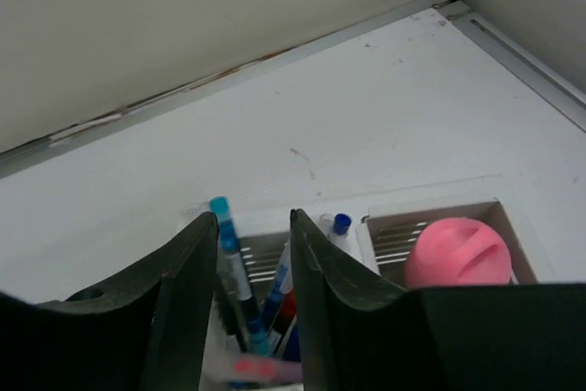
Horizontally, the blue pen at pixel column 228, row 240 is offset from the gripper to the left.
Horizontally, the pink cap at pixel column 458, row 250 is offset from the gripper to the right.
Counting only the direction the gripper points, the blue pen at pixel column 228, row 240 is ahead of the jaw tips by 0.6in.
